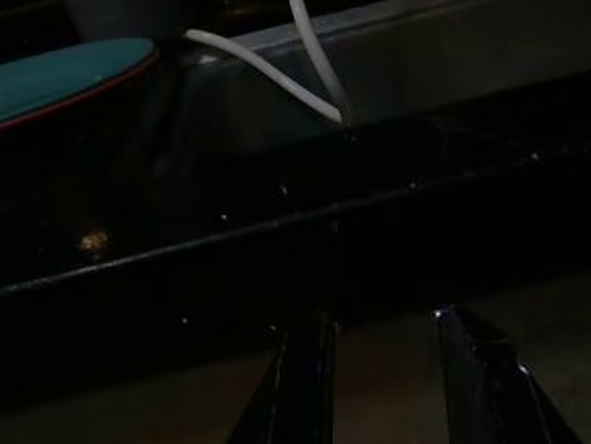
<question>Need the farther of the spot at x=565, y=2 and the spot at x=458, y=440 from the camera.</question>
<answer>The spot at x=565, y=2.</answer>
<question>Find the depth of the spot at x=493, y=70. Answer in inches. Round it. Say it as you would aloud.</question>
<answer>Twenty-six inches.</answer>
<question>quick q: the spot at x=534, y=345 under 20 inches from the cam?</question>
<answer>Yep.</answer>
<question>Depth to the spot at x=590, y=315, please. Answer in inches. Round it. Say it as you would aloud.</question>
<answer>Ten inches.</answer>
<question>Could you tell me how far apart the spot at x=458, y=440 and the spot at x=493, y=70 really are (inches)? Round it. Say it as you would aloud.</question>
<answer>Twenty-five inches.</answer>
<question>Out of the spot at x=185, y=47 and the spot at x=257, y=426, which is closer in?</question>
<answer>The spot at x=257, y=426.</answer>
